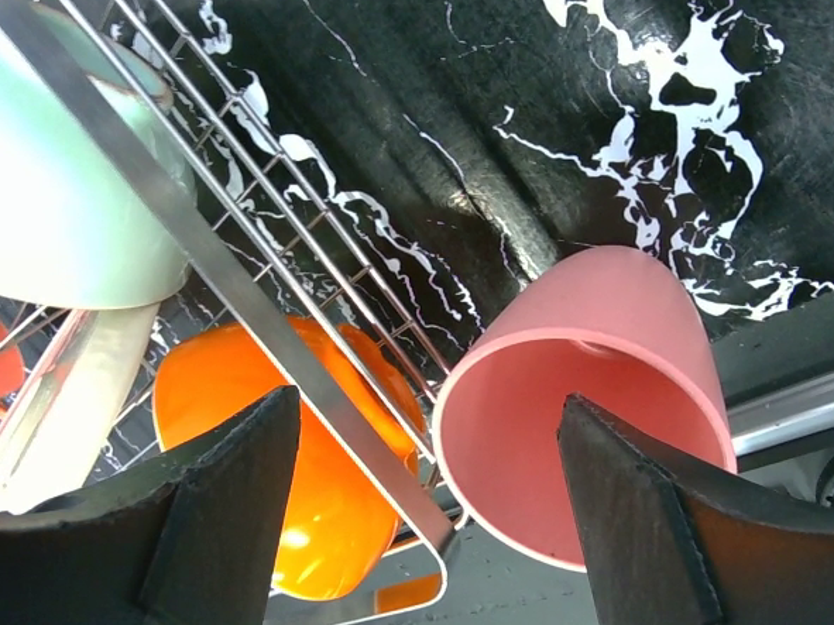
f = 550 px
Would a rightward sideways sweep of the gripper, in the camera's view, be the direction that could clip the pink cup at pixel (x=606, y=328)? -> yes
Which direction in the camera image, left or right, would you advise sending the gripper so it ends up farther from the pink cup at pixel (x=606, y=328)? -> left
